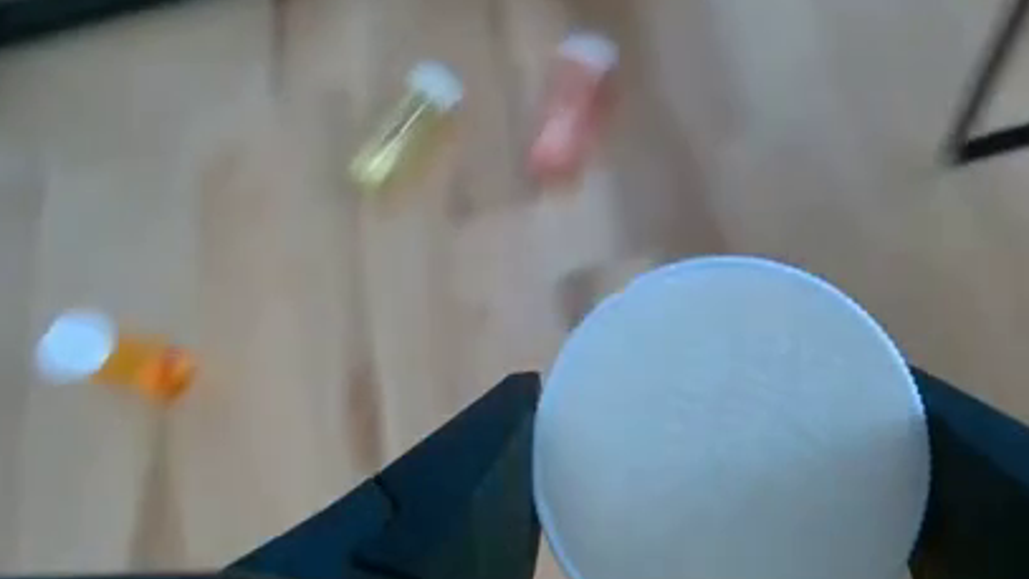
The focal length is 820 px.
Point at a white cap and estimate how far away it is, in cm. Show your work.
Position in the image: (77, 342)
Opposite edges: (49, 327), (99, 365)
Size in the image = √((99 − 49)² + (365 − 327)²) = 63 px
True size ≈ 2.6 cm
Depth = focal length × true size ÷ size in the image = 820 × 2.6 ÷ 63 = 33.8 cm
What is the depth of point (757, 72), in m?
0.395
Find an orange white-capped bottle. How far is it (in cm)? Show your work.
Position in the image: (587, 51)
Opposite edges: (556, 177), (590, 35)
Size in the image = √((590 − 556)² + (177 − 35)²) = 146 px
True size ≈ 7.0 cm
Depth = focal length × true size ÷ size in the image = 820 × 7.0 ÷ 146 = 39.3 cm
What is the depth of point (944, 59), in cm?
38.4
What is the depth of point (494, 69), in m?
0.414
